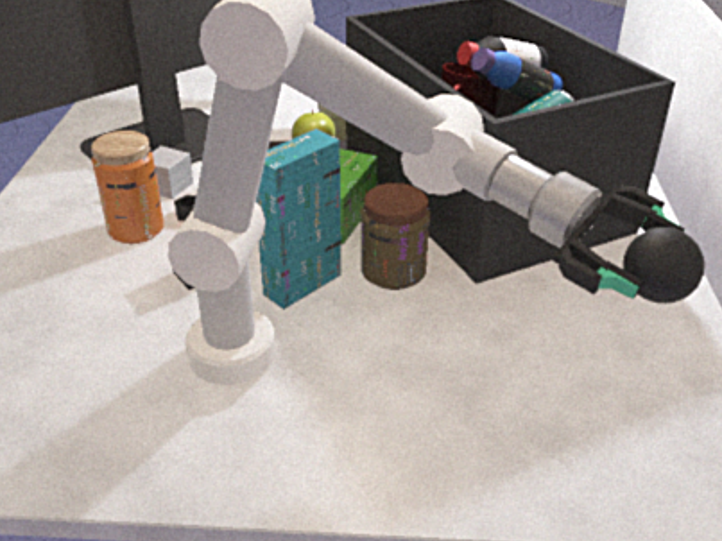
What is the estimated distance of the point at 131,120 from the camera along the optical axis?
4.379ft

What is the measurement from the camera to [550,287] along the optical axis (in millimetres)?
973

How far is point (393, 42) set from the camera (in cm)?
116.2

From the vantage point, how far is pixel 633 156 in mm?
973

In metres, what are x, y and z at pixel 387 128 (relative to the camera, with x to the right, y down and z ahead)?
(0.025, -0.131, 0.715)

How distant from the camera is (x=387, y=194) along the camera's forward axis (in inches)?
36.88

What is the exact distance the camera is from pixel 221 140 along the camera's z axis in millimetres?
676

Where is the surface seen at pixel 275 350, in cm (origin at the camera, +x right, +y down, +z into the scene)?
(-9.5, 8.7, 87.1)

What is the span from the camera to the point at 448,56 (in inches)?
48.07

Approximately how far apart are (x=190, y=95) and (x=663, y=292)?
1002mm

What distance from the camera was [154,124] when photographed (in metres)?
1.196

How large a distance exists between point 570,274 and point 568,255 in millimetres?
17

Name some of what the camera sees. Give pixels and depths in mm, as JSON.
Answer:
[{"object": "box", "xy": [300, 217], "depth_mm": 883}, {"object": "jar", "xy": [395, 235], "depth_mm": 911}]

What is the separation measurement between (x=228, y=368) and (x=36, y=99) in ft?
1.758
